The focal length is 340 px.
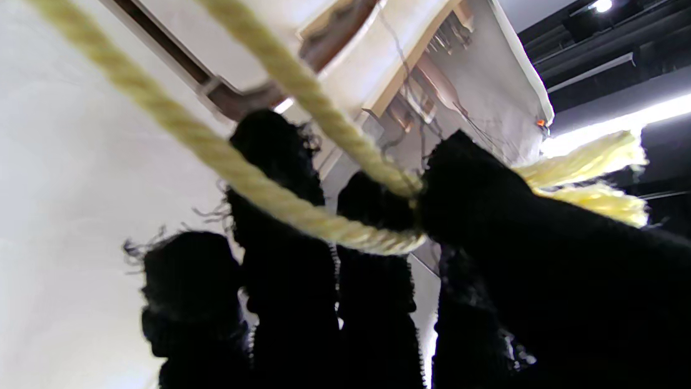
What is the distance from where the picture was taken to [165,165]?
0.43m

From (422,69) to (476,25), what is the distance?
0.30 meters

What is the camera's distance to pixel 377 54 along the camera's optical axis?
0.70 metres

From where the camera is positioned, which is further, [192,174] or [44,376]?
[192,174]

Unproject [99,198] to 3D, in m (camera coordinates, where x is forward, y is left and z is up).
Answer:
(0.382, 0.278, -0.005)

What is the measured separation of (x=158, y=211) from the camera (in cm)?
41.1

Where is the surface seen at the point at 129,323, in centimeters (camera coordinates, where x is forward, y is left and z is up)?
(37.3, 24.2, -14.4)

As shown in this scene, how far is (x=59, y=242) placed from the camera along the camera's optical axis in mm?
354

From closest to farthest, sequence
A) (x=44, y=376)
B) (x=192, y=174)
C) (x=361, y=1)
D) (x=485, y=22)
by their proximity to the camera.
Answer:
(x=361, y=1)
(x=44, y=376)
(x=192, y=174)
(x=485, y=22)

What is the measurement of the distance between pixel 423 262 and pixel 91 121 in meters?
0.53

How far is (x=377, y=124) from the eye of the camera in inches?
26.76

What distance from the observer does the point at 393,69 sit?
0.73 metres

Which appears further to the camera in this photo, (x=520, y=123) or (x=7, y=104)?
(x=520, y=123)

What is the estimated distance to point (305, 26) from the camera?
0.61 metres

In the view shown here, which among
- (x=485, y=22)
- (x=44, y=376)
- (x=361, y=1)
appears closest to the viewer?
(x=361, y=1)

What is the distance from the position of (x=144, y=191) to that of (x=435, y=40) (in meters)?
0.73

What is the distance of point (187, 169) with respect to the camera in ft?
1.46

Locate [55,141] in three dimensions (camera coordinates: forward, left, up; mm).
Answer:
(381, 325, 59)

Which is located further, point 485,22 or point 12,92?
point 485,22

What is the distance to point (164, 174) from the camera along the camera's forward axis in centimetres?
42.8

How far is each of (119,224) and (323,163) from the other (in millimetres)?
293

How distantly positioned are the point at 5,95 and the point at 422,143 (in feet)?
2.18

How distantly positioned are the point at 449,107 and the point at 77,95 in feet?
2.36
